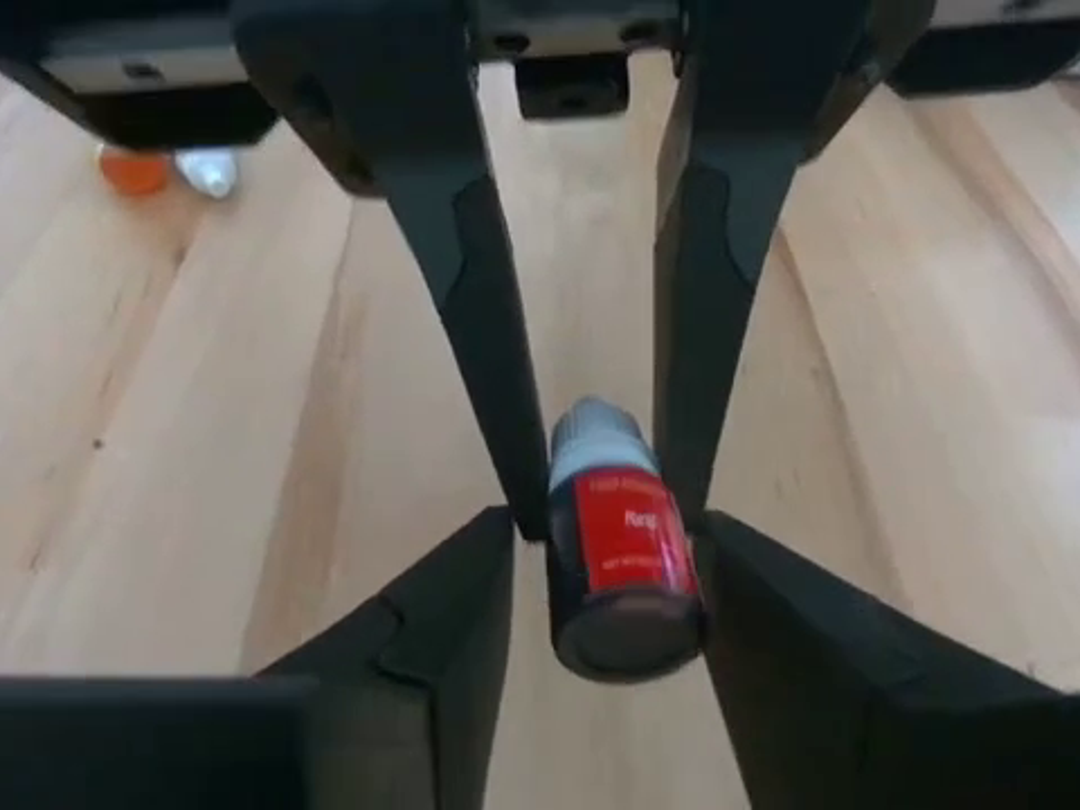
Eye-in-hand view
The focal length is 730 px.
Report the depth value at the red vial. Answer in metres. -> Approx. 0.09 meters
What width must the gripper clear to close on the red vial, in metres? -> Approx. 0.02 meters
